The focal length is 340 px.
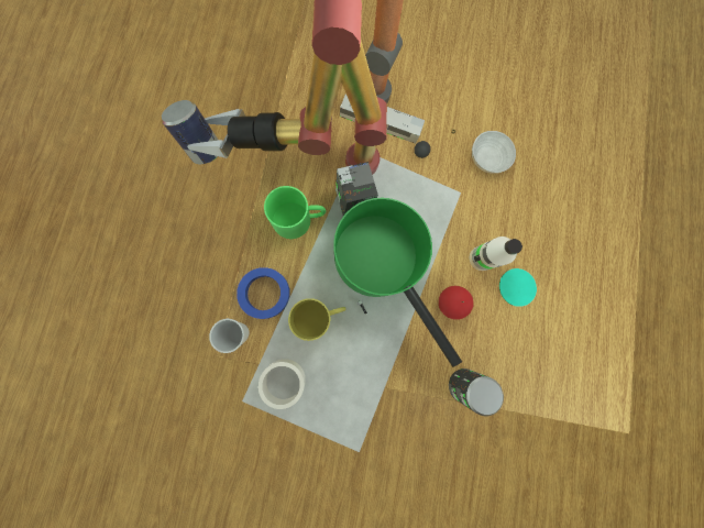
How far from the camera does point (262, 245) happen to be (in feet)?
2.56

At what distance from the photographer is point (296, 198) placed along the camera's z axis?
0.76m

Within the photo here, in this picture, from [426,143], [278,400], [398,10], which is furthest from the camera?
[426,143]

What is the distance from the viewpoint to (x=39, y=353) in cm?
138.9

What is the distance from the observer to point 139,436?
1369 mm

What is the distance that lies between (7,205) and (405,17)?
1777mm

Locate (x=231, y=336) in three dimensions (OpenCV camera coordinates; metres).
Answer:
(-0.264, 0.158, 0.742)

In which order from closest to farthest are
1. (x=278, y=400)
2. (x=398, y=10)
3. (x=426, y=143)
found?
1. (x=398, y=10)
2. (x=278, y=400)
3. (x=426, y=143)

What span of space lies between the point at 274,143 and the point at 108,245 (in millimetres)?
1240

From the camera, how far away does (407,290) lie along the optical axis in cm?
67.0

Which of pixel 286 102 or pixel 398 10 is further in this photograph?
pixel 286 102

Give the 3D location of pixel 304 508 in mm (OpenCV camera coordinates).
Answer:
(-193, 989, 1371)

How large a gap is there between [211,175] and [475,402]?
1424 mm

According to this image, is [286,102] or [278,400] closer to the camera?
[278,400]

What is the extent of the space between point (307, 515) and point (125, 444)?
0.78m

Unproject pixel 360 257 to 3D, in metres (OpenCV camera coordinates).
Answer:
(0.019, -0.014, 0.785)

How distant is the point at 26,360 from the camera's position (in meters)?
1.38

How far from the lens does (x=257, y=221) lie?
0.79m

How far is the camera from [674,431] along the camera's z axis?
4.990ft

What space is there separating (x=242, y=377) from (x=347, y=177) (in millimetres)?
1087

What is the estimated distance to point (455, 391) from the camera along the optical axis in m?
0.71

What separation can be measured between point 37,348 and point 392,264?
1.55 m

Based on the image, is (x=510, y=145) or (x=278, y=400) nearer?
(x=278, y=400)
